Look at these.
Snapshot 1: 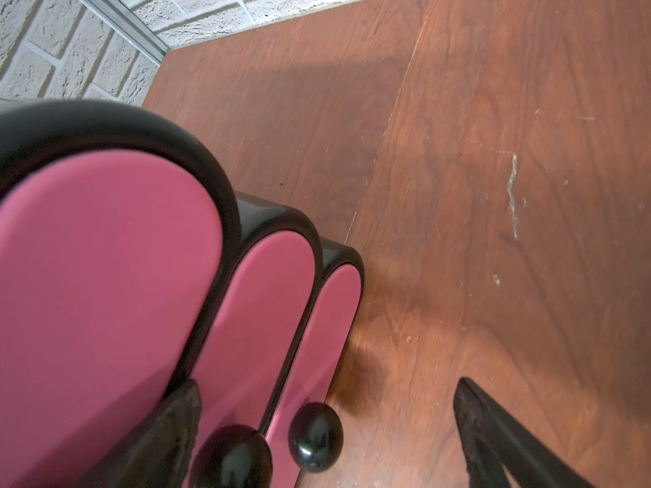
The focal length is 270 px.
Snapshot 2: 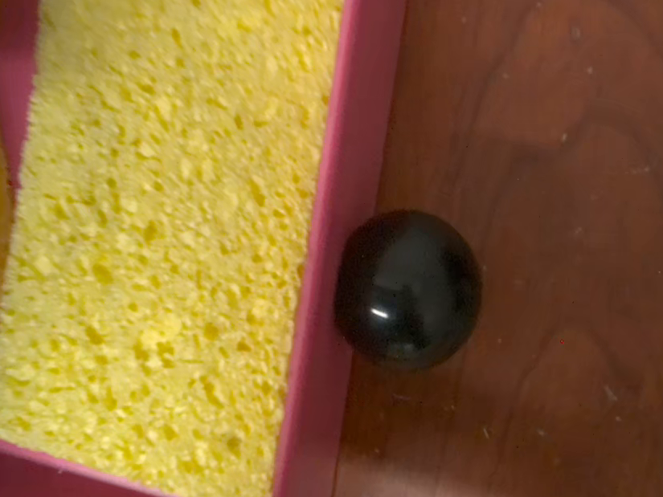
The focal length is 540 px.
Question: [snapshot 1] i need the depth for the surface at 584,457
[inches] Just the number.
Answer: 4.8

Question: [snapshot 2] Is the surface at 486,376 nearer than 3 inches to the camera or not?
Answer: No.

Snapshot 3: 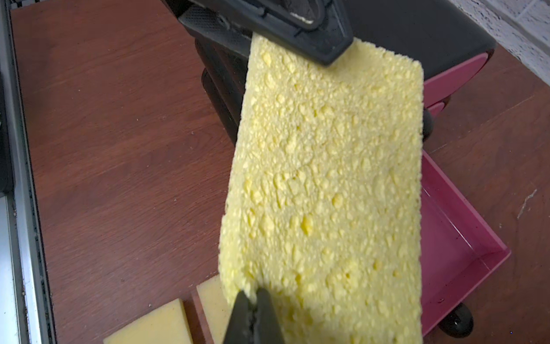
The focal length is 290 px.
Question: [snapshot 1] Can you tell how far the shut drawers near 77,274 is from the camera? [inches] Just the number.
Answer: 2.3

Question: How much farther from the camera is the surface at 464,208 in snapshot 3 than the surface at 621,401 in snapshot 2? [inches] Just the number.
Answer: 8.8

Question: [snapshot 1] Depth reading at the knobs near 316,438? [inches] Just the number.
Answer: 5.5

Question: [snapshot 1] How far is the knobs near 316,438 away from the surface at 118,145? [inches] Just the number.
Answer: 5.6

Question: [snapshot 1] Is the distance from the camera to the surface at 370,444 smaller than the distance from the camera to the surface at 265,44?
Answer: Yes.

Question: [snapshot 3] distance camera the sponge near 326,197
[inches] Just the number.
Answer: 4.2

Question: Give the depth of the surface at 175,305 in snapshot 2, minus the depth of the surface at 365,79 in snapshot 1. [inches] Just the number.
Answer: -4.9

